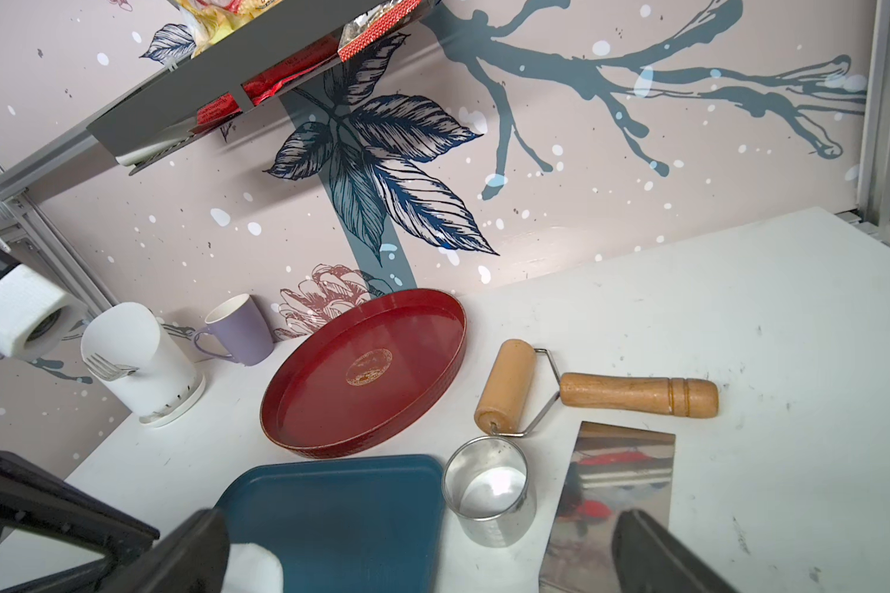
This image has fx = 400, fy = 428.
[request] what's the side-to-side gap from the fingers to the wooden rolling pin
[A] 19.3 centimeters left
[B] 19.3 centimeters right
[reply] B
[request] What is the remaining forward travel for the fingers to reach the wooden rolling pin?
[A] 18.8 centimeters
[B] 37.8 centimeters
[reply] A
